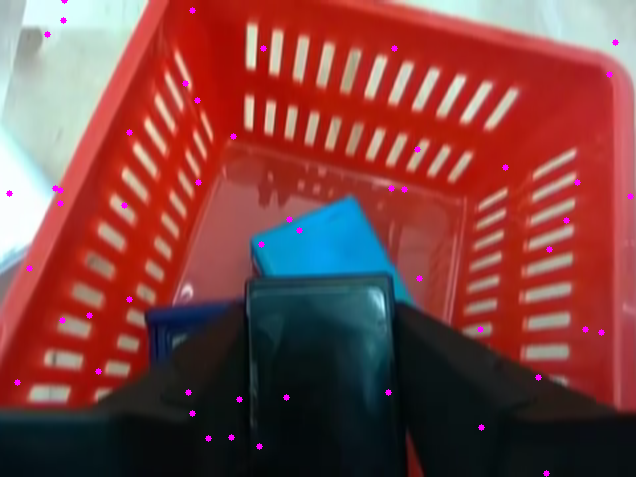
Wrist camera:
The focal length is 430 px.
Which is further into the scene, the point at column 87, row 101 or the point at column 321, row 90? The point at column 87, row 101
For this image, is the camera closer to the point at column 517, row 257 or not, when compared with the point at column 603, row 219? No
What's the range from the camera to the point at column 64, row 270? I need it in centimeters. 7.9 cm
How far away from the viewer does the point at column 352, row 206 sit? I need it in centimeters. 12.6 cm
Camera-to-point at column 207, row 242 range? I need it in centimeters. 13.6 cm
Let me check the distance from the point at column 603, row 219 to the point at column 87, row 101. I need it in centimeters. 15.9 cm
